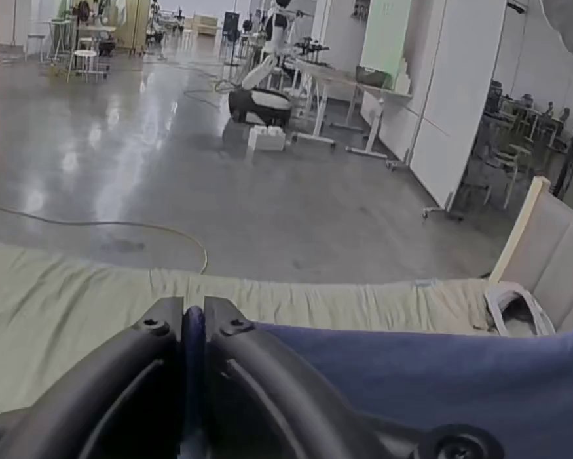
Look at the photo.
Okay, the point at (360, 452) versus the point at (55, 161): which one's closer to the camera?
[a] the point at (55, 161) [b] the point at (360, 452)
b
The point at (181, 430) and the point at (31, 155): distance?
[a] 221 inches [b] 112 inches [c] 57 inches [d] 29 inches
b
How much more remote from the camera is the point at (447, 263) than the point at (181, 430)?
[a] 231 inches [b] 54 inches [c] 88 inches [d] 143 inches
c
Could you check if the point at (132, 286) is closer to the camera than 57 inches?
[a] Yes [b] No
a
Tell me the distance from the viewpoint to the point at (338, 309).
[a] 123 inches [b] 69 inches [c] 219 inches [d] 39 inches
d
